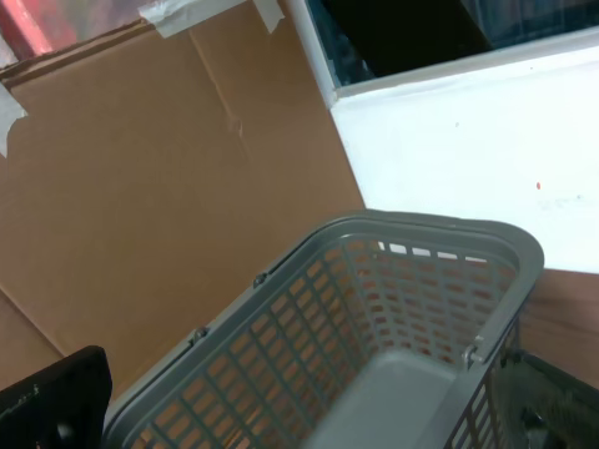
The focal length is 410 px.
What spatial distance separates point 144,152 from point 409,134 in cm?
45.1

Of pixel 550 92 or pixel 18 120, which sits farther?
pixel 550 92

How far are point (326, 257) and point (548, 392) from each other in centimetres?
49.5

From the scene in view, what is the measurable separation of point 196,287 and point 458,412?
41.9cm

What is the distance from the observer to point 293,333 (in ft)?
1.77

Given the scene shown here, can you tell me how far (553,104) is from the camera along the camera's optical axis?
0.56 m

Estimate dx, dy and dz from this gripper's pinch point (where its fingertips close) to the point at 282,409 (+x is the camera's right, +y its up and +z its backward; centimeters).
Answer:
(-2.1, -21.0, -43.6)

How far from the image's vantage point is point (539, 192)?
0.65 meters

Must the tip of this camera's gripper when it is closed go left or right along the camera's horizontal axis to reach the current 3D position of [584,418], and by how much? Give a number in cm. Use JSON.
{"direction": "right", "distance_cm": 4.8}

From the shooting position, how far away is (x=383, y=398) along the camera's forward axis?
58.3 cm

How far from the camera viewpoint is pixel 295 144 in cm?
73.4

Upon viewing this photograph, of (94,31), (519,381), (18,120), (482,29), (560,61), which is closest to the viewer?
(519,381)

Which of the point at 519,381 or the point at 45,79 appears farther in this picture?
the point at 45,79

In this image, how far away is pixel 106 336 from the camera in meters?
0.52

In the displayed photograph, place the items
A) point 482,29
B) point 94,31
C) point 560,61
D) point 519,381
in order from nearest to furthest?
1. point 519,381
2. point 94,31
3. point 560,61
4. point 482,29

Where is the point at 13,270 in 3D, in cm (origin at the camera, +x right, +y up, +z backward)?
(-31.6, -5.0, -44.3)

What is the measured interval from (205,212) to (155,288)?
131mm

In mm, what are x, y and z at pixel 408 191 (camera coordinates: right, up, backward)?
(215, 65, -801)

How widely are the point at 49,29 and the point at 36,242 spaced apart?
0.25m

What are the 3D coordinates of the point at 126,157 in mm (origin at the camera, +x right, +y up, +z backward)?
(-224, 87, -524)

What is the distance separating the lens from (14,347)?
1.469 feet

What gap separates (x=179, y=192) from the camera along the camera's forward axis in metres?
0.58

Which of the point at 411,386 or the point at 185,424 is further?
the point at 411,386

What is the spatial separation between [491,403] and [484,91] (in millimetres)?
455

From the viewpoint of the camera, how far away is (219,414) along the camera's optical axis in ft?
1.54

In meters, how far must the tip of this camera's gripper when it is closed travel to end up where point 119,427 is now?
0.39

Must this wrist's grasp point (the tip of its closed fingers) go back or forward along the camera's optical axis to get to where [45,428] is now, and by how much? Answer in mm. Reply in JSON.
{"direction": "back", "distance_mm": 23}
